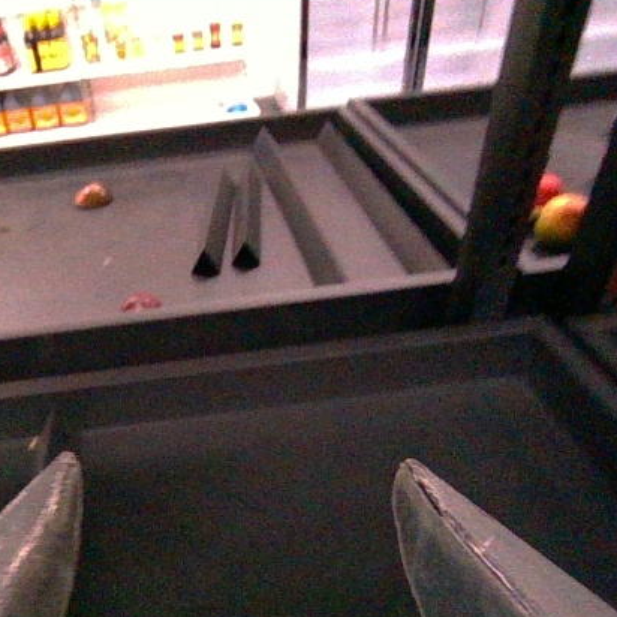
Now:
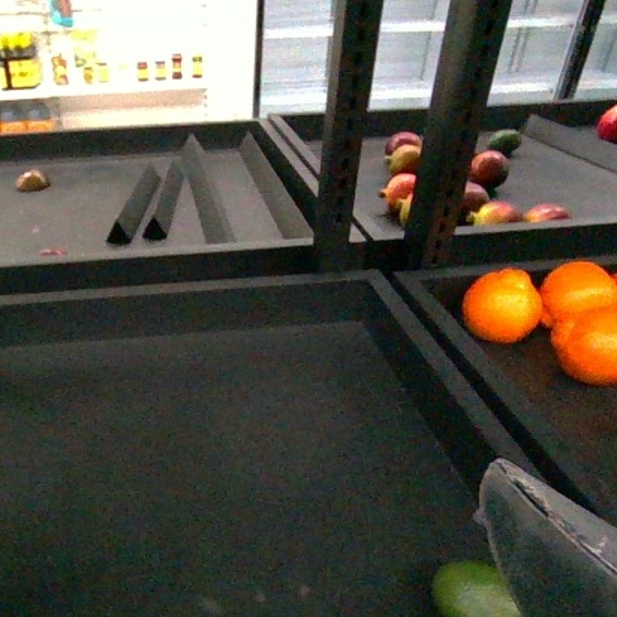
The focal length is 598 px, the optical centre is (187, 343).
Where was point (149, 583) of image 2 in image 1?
out of view
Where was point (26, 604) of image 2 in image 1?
out of view
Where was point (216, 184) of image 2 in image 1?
[301, 190]
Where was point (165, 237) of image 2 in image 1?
[257, 264]
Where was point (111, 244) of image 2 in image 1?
[198, 277]
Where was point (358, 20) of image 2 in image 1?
[565, 18]
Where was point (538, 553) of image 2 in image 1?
on the gripper
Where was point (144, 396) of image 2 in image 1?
[283, 497]
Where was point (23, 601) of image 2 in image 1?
out of view
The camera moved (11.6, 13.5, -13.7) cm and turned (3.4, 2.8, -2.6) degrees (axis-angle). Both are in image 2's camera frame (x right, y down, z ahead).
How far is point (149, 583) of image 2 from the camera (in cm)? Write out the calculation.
In image 1: out of view, so can't triangulate
Estimated depth ≈ 53.2 cm
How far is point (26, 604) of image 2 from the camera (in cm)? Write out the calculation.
In image 1: out of view, so can't triangulate
Estimated depth ≈ 51.6 cm
